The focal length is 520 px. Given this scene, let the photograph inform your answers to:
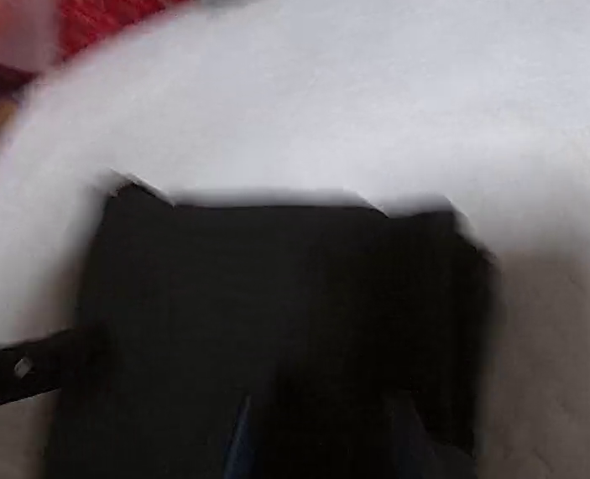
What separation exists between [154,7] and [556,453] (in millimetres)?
661

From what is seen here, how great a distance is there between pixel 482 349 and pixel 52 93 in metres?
0.652

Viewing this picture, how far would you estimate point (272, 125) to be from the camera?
0.889 feet

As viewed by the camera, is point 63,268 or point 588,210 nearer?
point 588,210

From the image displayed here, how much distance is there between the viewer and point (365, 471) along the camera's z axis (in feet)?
0.381

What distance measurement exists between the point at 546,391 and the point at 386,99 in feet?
0.499

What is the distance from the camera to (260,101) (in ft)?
0.958

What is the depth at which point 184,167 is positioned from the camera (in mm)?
298

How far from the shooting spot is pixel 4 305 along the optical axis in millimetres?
345

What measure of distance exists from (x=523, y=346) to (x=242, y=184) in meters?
0.159

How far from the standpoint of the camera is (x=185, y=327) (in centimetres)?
16.5

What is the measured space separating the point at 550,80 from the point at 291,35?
18.2 cm

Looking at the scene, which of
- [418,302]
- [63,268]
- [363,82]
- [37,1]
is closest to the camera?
[418,302]

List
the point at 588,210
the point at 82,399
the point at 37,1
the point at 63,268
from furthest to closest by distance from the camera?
the point at 37,1 > the point at 63,268 > the point at 82,399 > the point at 588,210

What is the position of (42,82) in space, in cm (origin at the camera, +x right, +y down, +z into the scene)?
(-39.5, -24.9, 71.6)

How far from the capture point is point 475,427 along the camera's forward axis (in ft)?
0.448

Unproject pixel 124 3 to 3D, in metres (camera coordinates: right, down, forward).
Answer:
(-0.228, -0.316, 0.613)

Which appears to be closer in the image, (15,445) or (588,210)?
(588,210)

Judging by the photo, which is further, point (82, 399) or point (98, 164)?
point (98, 164)

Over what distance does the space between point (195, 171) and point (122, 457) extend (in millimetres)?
172

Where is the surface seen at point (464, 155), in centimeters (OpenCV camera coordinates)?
(6.6, -3.4, 19.5)

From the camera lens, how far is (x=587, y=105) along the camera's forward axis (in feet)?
0.578

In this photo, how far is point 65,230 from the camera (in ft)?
1.140
